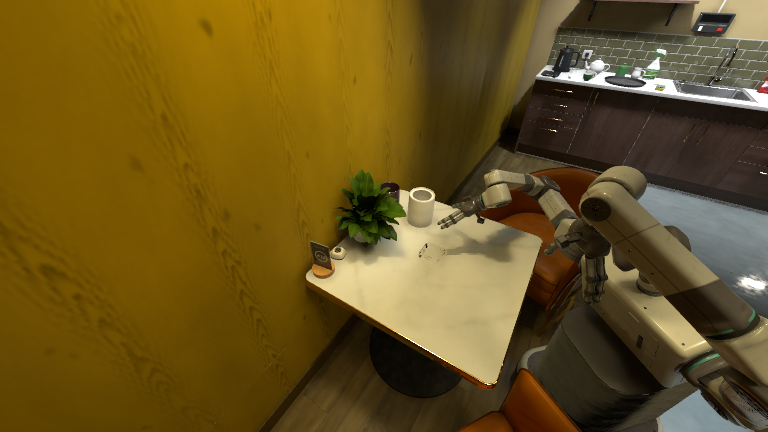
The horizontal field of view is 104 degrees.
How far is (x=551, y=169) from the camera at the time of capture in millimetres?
1894

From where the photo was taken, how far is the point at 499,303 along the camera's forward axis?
1.135 metres

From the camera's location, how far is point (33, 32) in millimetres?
454

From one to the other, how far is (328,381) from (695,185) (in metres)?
3.858

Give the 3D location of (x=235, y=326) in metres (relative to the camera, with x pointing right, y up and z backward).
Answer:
(-0.505, -0.376, -1.025)

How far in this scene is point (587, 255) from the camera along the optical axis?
0.633 m

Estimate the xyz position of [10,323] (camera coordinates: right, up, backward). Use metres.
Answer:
(-0.672, -0.193, -0.542)

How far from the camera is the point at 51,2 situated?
1.504 feet

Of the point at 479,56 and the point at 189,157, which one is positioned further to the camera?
the point at 479,56

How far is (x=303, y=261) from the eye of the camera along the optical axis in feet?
4.026

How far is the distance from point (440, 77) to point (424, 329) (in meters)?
1.400

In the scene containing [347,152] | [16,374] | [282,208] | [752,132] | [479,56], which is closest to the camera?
[16,374]

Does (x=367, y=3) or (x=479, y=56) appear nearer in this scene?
(x=367, y=3)

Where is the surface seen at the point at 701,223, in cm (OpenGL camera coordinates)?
(284.1, -6.7, -269.6)

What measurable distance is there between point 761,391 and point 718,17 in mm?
3861

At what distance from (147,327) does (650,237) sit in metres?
1.091

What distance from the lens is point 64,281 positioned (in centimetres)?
58.8

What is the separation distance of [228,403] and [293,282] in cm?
49.4

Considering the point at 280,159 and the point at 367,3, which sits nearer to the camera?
the point at 280,159

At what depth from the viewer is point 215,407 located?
1078mm

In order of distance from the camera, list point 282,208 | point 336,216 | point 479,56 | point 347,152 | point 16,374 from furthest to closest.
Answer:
point 479,56 → point 336,216 → point 347,152 → point 282,208 → point 16,374

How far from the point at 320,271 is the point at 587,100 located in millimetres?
3275

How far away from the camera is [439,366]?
5.497ft
